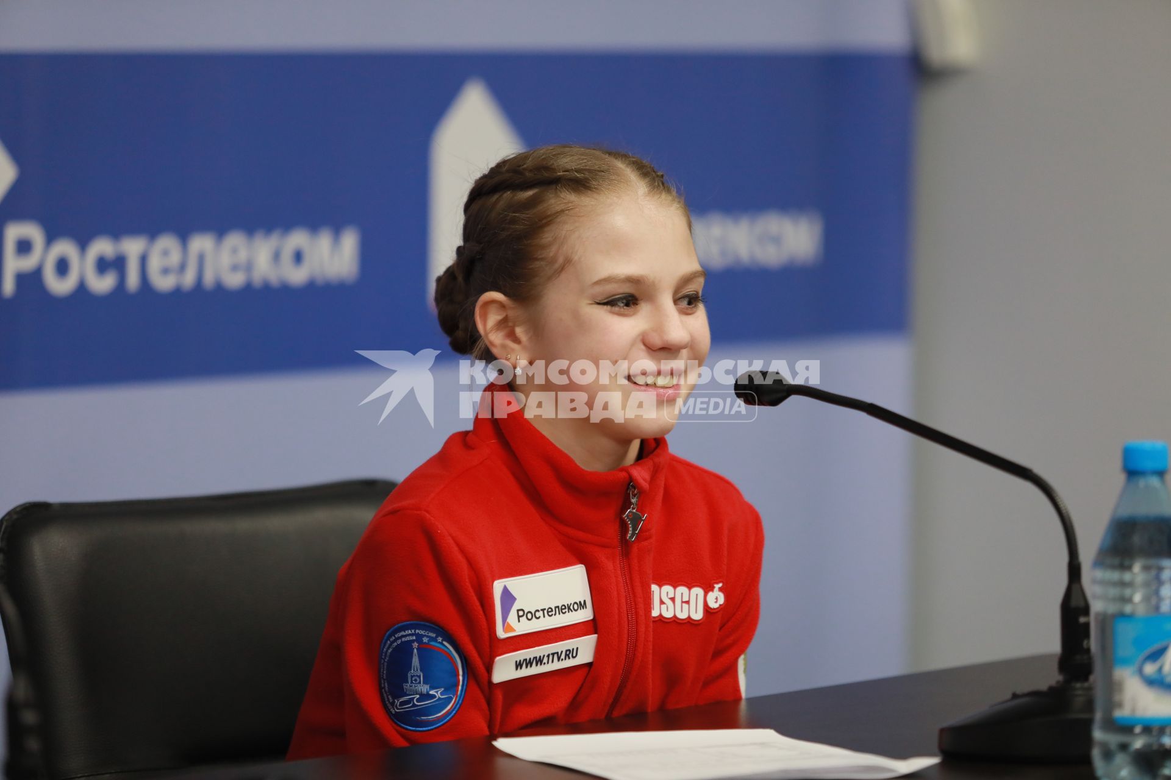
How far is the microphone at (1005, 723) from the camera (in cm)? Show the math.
Opposite edges: (741, 376), (1089, 760)
Actual span across the line of sight ≈ 38.3 cm
Apparent span = √((1089 - 741)² + (760 - 376)²) = 518 px
Focal length ≈ 6520 px
Depth = focal length × actual span / apparent span = 6520 × 38.3 / 518 = 482.1 cm
